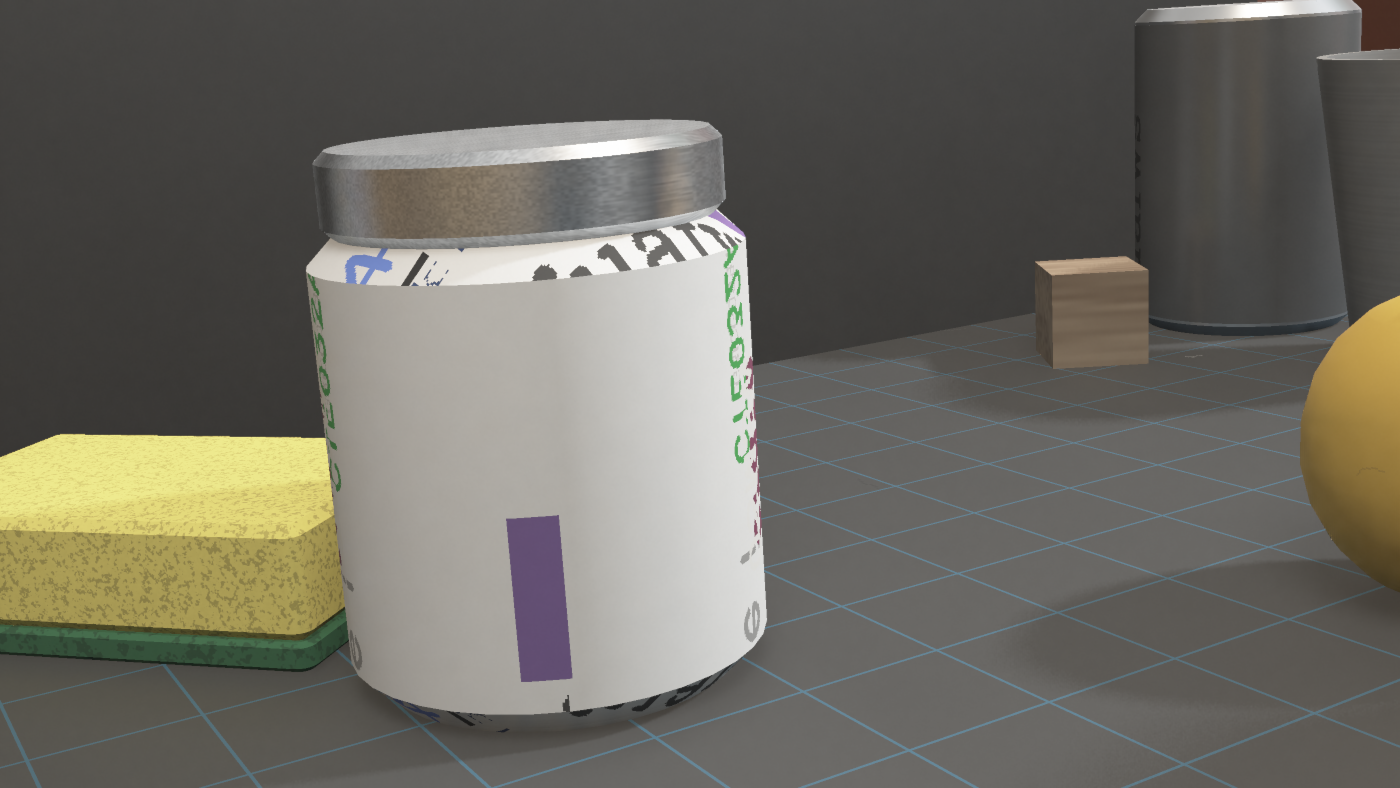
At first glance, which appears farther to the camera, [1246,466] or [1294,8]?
[1294,8]

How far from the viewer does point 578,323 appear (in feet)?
0.84

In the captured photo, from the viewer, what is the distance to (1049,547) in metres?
0.35

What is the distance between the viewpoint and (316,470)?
13.42 inches

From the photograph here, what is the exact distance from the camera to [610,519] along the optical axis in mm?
263

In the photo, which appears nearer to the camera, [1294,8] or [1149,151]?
[1294,8]

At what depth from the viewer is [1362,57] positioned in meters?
0.52

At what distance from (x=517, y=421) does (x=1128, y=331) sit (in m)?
0.31

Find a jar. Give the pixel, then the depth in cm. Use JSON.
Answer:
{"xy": [539, 419], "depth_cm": 25.7}

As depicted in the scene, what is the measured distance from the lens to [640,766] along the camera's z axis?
0.854 feet

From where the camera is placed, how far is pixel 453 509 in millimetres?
262

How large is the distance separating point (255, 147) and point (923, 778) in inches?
23.41

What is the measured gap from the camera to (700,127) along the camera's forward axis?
277mm

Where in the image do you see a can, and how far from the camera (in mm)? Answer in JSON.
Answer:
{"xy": [1238, 166], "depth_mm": 537}

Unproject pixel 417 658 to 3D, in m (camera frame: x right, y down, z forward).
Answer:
(-0.047, 0.044, 0.272)

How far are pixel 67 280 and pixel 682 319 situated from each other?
545 mm

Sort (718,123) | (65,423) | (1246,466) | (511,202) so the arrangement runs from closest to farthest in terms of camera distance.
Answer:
(511,202), (1246,466), (65,423), (718,123)

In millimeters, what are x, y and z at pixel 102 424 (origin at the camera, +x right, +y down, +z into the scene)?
(-275, 14, 748)

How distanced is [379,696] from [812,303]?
66.8cm
